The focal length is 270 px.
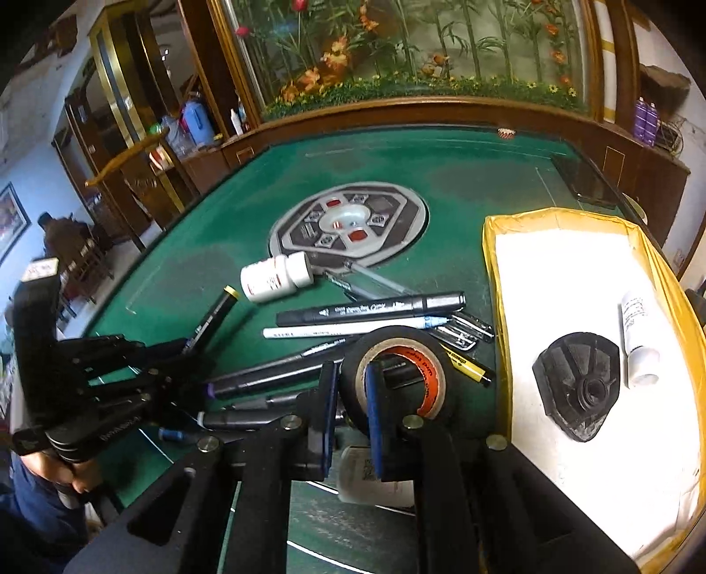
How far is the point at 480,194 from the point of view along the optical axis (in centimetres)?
29.9

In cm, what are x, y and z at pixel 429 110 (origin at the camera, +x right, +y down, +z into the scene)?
(34.9, -83.3, 96.2)

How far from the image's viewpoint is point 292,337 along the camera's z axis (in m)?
0.215

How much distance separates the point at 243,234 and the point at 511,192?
1.218 ft

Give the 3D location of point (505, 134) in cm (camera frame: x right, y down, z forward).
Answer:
(32.7, -34.5, 42.9)

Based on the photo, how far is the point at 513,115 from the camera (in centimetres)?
82.7

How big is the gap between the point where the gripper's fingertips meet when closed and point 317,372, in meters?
0.057

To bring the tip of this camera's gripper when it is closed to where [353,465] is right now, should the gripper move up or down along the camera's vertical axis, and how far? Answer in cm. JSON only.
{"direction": "down", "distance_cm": 4.4}

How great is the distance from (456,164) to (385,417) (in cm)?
41.0

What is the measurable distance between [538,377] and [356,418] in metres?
0.121

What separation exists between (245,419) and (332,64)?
4.709 ft

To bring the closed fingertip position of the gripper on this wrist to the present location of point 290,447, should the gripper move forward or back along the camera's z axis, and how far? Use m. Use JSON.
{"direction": "back", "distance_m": 0.059}

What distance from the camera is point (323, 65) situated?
960 mm

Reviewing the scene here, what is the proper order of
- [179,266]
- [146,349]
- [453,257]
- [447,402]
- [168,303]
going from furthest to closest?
[179,266]
[168,303]
[453,257]
[146,349]
[447,402]

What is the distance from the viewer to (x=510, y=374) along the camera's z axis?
0.380 ft

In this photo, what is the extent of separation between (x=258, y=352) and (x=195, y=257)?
0.764 ft

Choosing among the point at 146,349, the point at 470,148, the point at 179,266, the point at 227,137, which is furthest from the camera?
the point at 227,137

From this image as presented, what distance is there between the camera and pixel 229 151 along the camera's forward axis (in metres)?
1.321

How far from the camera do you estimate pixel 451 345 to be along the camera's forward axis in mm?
174

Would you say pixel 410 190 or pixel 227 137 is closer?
pixel 410 190

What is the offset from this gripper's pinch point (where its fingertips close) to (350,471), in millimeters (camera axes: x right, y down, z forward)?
(-1, 47, -19)

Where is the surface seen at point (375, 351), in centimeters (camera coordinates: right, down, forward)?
(1.2, 2.6, 12.8)

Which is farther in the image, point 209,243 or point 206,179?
point 206,179

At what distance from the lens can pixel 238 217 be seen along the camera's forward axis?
40.3 cm

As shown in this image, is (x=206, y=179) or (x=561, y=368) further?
(x=206, y=179)

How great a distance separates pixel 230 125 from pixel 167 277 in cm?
149.7

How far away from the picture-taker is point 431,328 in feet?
0.594
